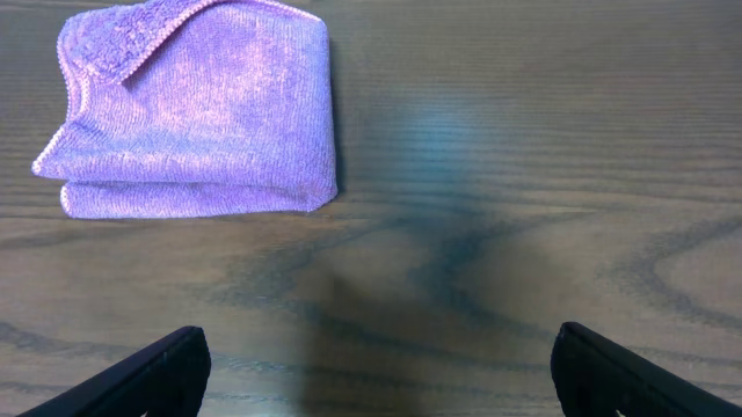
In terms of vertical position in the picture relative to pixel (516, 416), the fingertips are further up.
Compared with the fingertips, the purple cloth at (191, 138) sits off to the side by 95 mm left.
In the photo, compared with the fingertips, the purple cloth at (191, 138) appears higher.
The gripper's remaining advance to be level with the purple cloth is 122 mm.
